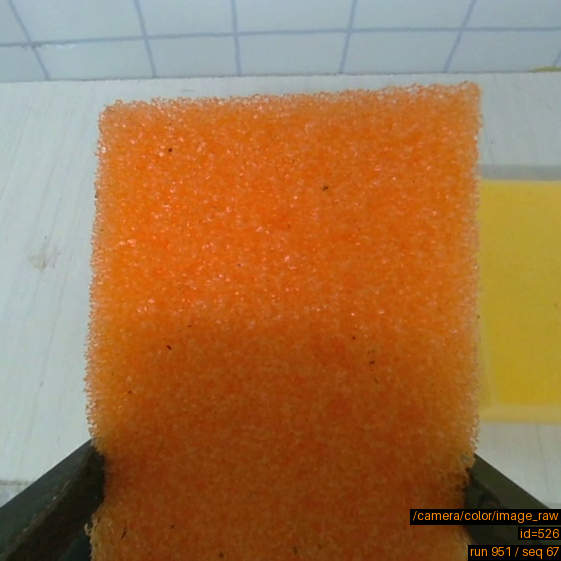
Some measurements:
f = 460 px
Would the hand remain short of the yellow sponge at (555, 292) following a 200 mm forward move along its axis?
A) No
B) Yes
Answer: A
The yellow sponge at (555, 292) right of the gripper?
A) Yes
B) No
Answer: A
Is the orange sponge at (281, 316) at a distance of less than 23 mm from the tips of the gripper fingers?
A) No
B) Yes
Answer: A
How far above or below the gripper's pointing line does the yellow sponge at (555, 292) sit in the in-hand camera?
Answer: up: 2 mm
